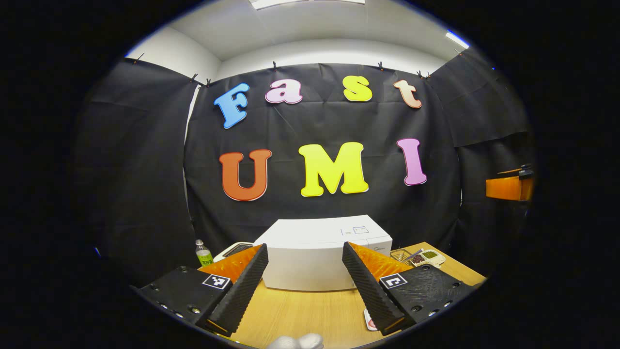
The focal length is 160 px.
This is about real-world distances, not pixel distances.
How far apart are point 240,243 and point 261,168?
407 mm

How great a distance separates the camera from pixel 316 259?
13.43 inches

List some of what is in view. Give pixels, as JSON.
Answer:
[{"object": "white wall", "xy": [334, 50]}, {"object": "light wooden table", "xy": [300, 315]}]

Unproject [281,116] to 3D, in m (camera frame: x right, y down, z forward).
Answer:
(-0.145, -0.364, 0.756)

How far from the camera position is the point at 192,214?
680 millimetres

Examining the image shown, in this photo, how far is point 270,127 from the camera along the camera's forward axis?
2.460 feet

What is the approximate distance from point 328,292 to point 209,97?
4.261 feet

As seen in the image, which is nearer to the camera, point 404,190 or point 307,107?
point 404,190

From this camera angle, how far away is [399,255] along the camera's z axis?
484 millimetres

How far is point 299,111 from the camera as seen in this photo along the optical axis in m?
0.758

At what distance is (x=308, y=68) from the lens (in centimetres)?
76.9

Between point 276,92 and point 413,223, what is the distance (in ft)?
3.720

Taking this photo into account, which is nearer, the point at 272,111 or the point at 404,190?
the point at 404,190

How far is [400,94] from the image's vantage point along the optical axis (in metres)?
0.730

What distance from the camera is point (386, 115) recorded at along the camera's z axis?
73.1 centimetres

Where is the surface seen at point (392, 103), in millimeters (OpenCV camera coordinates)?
(495, -497, 730)

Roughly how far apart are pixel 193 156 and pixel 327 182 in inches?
30.30
